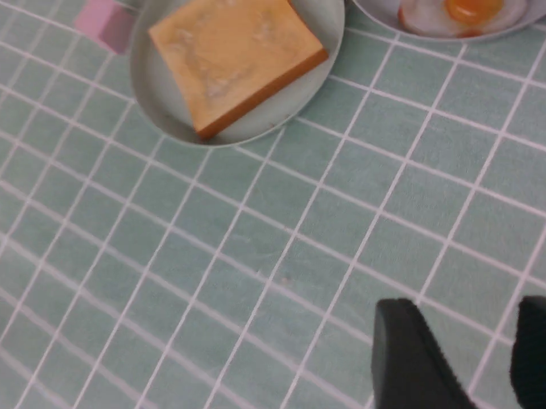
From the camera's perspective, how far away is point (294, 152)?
15.56 inches

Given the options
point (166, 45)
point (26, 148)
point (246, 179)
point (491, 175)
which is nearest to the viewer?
point (491, 175)

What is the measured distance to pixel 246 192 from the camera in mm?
399

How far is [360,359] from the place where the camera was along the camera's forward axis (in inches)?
13.30

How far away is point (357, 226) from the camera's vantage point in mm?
363

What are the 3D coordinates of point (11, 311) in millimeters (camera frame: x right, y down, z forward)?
(-229, 94, 446)

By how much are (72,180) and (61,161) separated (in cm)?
2.5

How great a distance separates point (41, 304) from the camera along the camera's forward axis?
1.431ft

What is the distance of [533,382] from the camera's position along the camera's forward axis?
10.2cm

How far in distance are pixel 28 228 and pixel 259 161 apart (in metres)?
0.227

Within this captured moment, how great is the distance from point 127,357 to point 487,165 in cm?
29.6

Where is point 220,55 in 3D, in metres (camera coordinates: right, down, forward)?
(-0.042, -0.119, 0.414)

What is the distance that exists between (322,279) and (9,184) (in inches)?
12.58

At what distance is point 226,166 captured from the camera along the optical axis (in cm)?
41.2

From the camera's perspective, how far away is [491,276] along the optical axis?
32.6 centimetres

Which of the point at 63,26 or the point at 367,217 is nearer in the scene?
the point at 367,217

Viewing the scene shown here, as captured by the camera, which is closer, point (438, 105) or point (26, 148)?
point (438, 105)

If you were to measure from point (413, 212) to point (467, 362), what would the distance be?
10.0 cm

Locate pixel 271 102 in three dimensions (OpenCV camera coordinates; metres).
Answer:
(-0.002, -0.081, 0.409)

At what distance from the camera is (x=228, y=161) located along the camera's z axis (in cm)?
41.2

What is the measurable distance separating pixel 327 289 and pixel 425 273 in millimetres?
66

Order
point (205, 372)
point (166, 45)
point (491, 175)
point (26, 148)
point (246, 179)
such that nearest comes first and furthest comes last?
point (491, 175) < point (205, 372) < point (246, 179) < point (166, 45) < point (26, 148)

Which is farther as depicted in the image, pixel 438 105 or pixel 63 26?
pixel 63 26
